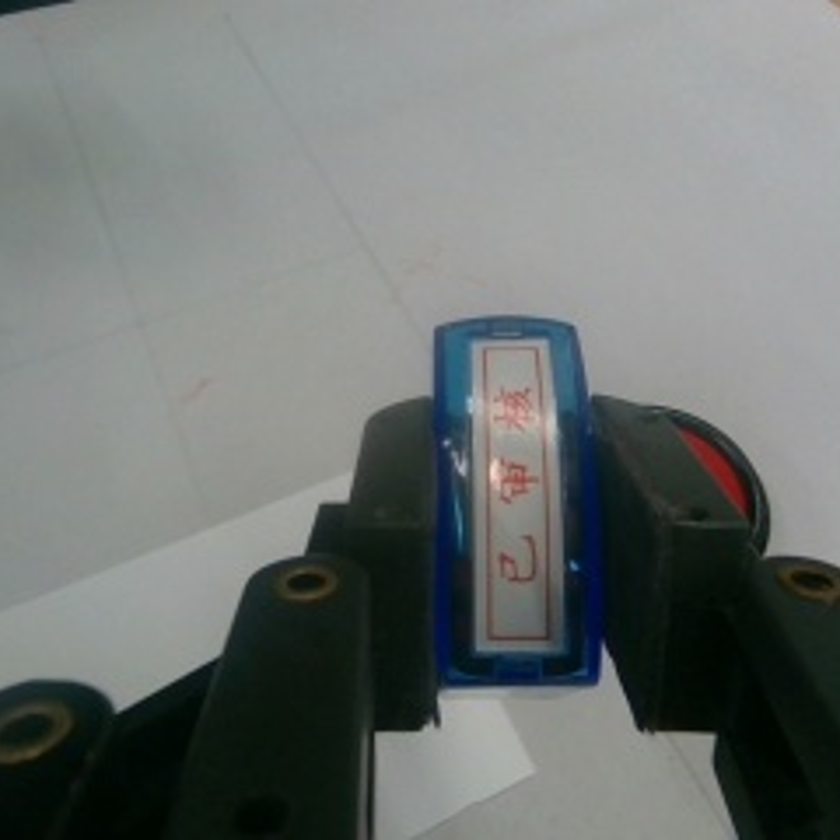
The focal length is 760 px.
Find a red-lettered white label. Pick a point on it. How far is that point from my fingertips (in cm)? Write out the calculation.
Where the fingertips would meet: at (502, 477), depth ~ 11.2 cm
Red-lettered white label: at (512, 400), depth ~ 9.4 cm
Forward = object depth - fingertip depth = 9.4 - 11.2 = -1.8 cm
Right of the fingertips ~ 0.0 cm
Down from the fingertips ~ -1.1 cm
Straight-line distance = sqrt(forward**2 + right**2 + down**2) = sqrt((-1.8)**2 + 0.0**2 + (-1.1)**2) = 2.1 cm
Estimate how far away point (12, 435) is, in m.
0.26
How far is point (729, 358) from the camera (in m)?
0.27
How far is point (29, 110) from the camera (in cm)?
35.8
